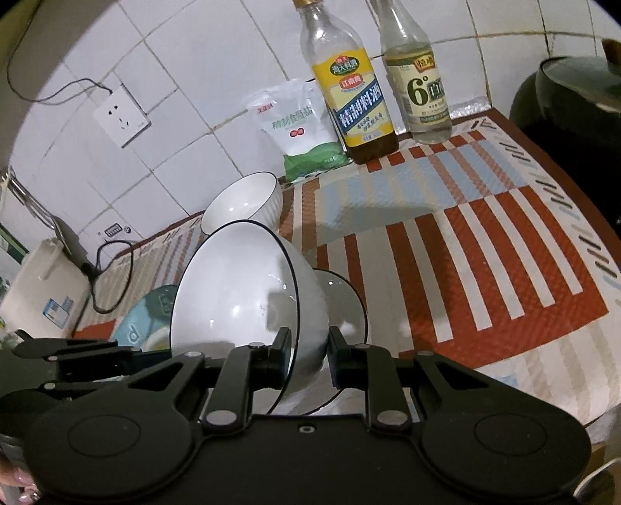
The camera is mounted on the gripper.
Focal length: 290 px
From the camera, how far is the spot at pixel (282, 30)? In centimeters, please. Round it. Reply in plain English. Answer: The spot at pixel (282, 30) sits about 30 cm away.
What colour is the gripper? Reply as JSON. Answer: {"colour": "black"}
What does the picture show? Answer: A black gripper holds a white bowl with a dark rim over a kitchen counter covered by a striped mat, with bottles, a bag and other bowls against a tiled wall.
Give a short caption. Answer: Gripping a bowl in the kitchen
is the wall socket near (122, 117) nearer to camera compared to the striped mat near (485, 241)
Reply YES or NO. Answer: NO
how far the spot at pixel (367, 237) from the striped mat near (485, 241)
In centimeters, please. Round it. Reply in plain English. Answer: Roughly 13 cm in a straight line.
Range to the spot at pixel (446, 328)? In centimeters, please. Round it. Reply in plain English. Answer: It's roughly 21 cm from the lens.
